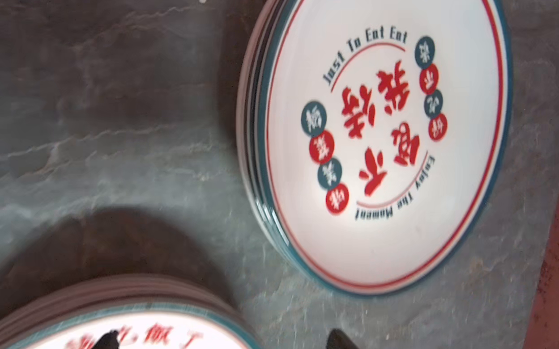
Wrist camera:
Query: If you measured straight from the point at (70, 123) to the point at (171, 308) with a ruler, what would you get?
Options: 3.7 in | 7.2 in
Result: 3.7 in
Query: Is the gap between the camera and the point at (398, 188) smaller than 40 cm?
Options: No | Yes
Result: Yes
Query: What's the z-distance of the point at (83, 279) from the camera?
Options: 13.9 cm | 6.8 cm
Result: 13.9 cm
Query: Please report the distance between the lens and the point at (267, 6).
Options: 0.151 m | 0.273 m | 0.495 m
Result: 0.151 m
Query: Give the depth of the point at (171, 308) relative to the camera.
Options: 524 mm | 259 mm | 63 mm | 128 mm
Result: 128 mm
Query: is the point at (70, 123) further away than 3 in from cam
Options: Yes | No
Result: Yes
